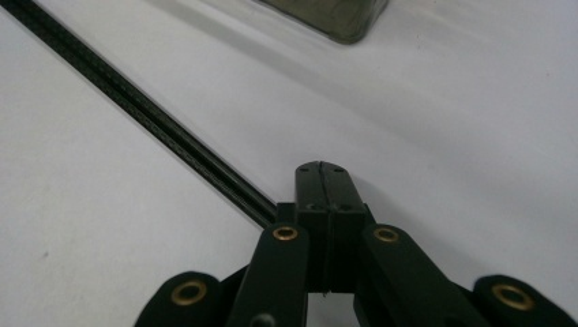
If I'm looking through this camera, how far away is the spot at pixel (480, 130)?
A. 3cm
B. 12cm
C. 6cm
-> B
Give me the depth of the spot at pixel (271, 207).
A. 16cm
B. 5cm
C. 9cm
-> C
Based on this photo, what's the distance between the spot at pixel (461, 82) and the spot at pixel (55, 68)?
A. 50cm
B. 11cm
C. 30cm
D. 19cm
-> D
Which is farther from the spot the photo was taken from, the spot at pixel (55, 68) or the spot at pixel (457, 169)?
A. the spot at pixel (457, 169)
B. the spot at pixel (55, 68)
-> B
